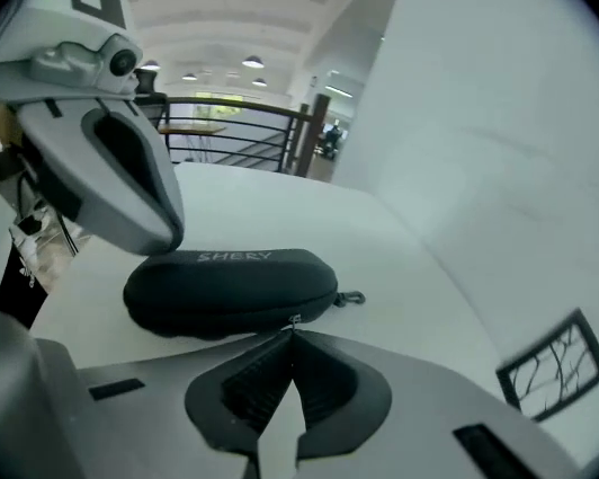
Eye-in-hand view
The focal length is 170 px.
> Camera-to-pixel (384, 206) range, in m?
approximately 0.488 meters
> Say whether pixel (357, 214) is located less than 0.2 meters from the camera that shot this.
no
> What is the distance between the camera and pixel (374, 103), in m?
approximately 0.577 meters
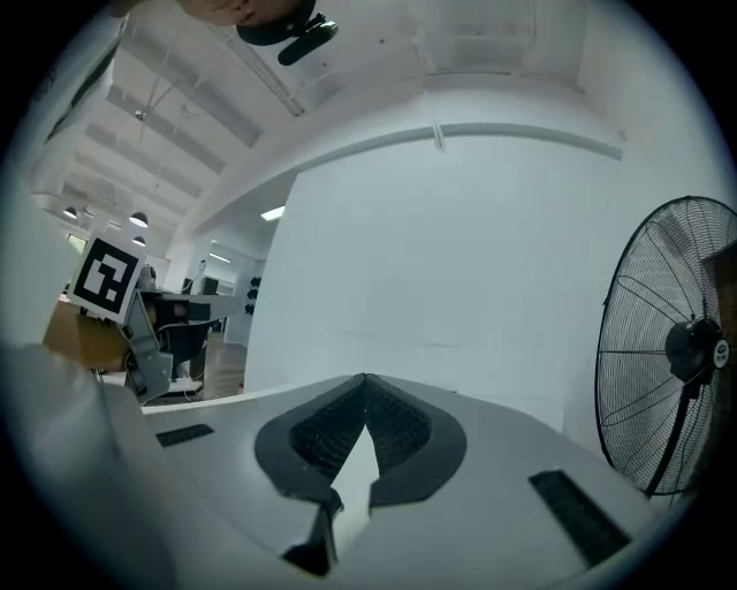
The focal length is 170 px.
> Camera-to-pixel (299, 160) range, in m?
approximately 1.138 meters
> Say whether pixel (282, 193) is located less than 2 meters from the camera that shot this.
yes
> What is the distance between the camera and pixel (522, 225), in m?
approximately 0.510 meters
